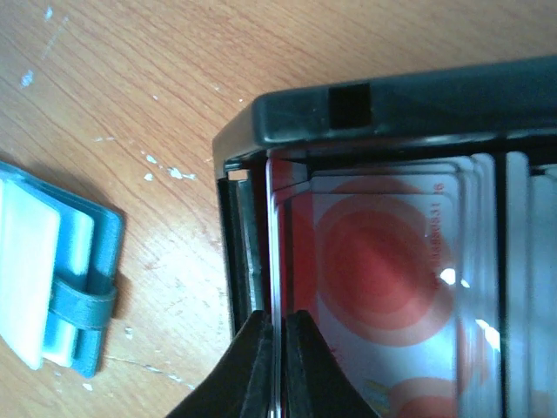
What's the z-distance of the spot at pixel (33, 360) from the camera? (in inches)
Answer:
7.4
Depth check: which is nearer the camera, the spot at pixel (36, 36) or the spot at pixel (514, 56)?
Answer:
spot at pixel (514, 56)
What depth does the camera see the spot at pixel (371, 364) at? (in inches)
Answer:
4.7
Say how much deeper the spot at pixel (19, 350) sits than the spot at pixel (204, 264). (in inches)
Answer:
1.1
Estimate the real-world distance between the spot at pixel (19, 350) and the spot at pixel (156, 19). (in inches)
Answer:
7.7
